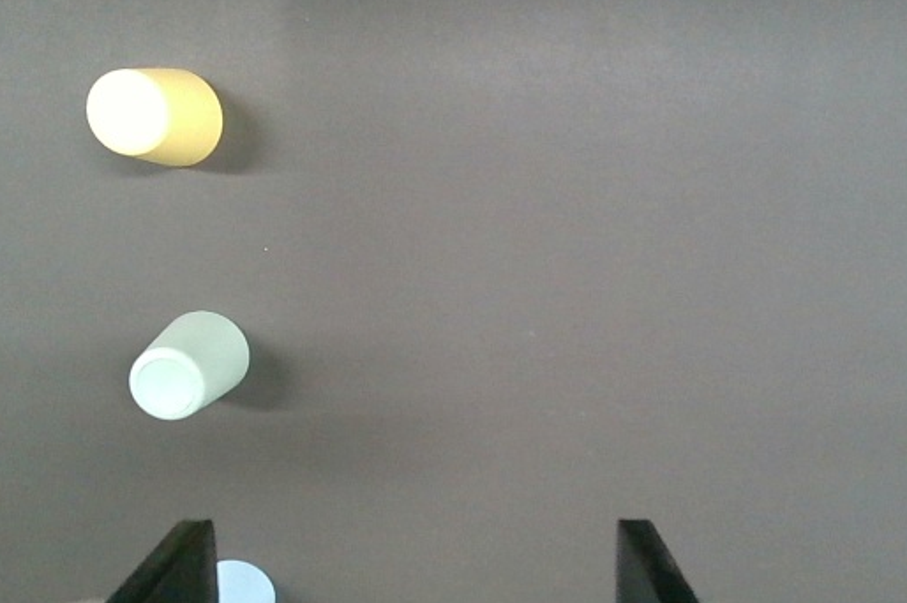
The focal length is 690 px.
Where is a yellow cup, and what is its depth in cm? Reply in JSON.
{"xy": [150, 115], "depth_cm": 45.8}
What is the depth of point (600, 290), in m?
0.575
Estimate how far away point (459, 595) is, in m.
0.638
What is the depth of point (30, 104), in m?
0.536
